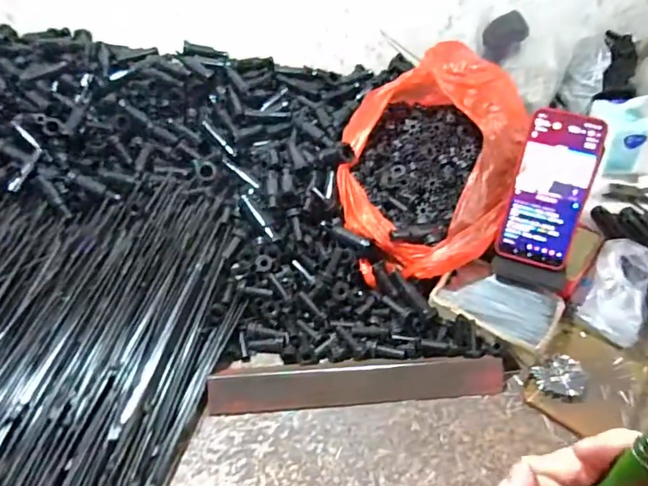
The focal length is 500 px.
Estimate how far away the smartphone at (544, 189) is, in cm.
53.5
